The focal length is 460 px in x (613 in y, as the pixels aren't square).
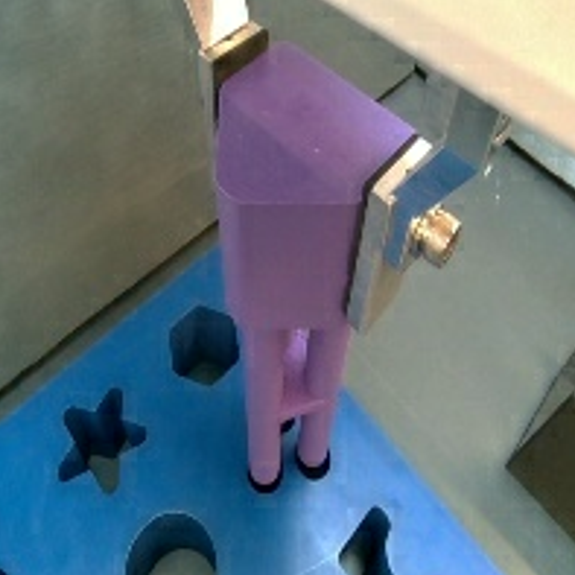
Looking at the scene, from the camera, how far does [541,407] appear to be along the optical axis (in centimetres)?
32.1

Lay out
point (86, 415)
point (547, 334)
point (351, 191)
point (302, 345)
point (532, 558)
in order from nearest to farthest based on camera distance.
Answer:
point (351, 191) < point (302, 345) < point (86, 415) < point (532, 558) < point (547, 334)

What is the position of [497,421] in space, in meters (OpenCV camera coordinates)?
(0.148, 0.071, 0.322)

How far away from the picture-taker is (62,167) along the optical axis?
30.7cm

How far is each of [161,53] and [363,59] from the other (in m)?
0.235

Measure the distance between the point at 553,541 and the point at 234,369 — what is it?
21.6 centimetres

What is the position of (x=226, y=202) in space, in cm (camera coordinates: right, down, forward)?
(-1.6, -1.7, 12.2)

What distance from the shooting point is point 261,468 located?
0.696ft

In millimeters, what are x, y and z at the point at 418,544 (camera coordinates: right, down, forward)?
(66, 97, 226)

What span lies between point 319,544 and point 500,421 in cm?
17.0

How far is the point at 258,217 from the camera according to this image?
12.0 cm

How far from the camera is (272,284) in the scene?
0.133m

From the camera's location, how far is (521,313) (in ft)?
1.223

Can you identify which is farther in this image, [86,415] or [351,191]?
[86,415]

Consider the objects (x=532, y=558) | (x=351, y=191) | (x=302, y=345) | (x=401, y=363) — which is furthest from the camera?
(x=401, y=363)

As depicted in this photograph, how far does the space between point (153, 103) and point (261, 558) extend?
256 millimetres

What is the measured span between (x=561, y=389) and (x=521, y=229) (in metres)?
0.133

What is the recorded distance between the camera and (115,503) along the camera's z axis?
0.720 feet

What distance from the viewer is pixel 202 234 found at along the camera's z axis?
378 mm

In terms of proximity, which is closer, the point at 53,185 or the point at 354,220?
the point at 354,220

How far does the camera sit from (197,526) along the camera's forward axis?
0.225m

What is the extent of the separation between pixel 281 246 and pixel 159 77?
266 mm

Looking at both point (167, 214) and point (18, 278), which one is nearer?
point (18, 278)
